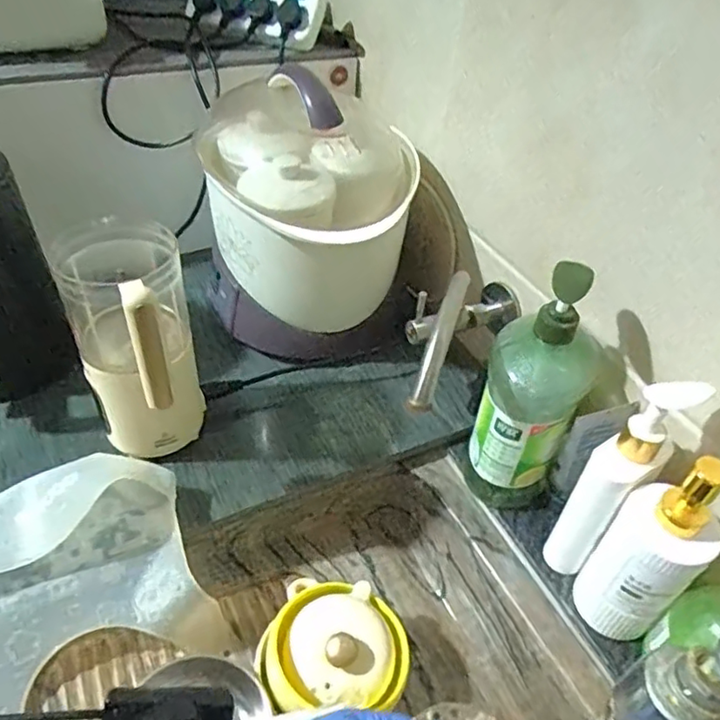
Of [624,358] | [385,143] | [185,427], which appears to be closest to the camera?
[624,358]

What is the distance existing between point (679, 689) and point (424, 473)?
1.460ft

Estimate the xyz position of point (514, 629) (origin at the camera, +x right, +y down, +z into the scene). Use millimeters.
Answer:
(155, 271, 609)

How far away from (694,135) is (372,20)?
0.518 meters

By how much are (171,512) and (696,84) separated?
1.892ft

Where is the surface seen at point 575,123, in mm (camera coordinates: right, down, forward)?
(199, -219, 572)

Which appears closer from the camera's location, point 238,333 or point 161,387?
point 161,387

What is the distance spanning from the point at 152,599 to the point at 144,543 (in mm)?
58

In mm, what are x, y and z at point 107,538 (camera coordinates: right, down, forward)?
(-246, 174, 588)

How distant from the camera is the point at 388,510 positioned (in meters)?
0.718

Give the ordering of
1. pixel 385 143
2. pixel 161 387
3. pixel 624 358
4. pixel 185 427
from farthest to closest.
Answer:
pixel 385 143 → pixel 185 427 → pixel 624 358 → pixel 161 387

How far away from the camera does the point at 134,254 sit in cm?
60.7

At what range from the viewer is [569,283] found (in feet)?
1.636

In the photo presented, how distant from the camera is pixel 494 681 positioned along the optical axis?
0.616 metres

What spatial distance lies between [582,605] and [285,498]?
31.7 centimetres

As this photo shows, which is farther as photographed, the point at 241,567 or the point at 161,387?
the point at 241,567

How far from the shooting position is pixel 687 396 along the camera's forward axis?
47.1cm

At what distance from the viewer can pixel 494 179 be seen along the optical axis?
701 millimetres

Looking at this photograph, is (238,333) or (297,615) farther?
(238,333)

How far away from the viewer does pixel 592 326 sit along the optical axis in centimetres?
59.2

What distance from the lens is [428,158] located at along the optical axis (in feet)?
2.599

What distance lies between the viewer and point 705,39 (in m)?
0.443

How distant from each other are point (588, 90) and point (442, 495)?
428 mm
